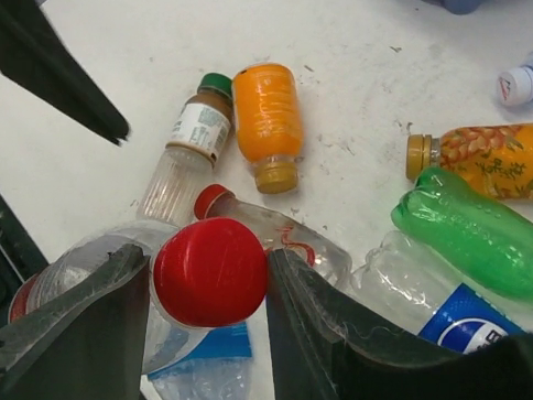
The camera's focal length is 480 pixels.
Taking max over x of the image's centre point and the blue-capped bottle seen at (410, 287), which would be picked, the centre or the object?

The object.

Turn the image a quarter turn anticlockwise: which of the blue-capped bottle seen at (410, 287) or the orange bottle seen at (270, 132) is then nearer the left-hand edge?

The orange bottle.

If the robot turns its camera a little to the left, does the blue-capped bottle seen at (410, 287) move toward the middle of the view?

No.

If this picture were rotated 90 degrees clockwise, which of the orange bottle seen at (270, 132) or the green bottle seen at (483, 237) would be further left?

The green bottle.

A box must be placed so both the green bottle seen at (483, 237) and the orange bottle seen at (270, 132) are to its right in the image. Which one should it sit just beside, the orange bottle seen at (270, 132) or the green bottle seen at (483, 237)?

The orange bottle.

Between the green bottle seen at (483, 237) and the orange bottle seen at (270, 132), which has the smaller pixel column number, counting from the image's left edge: the orange bottle seen at (270, 132) or the green bottle seen at (483, 237)?

The orange bottle.

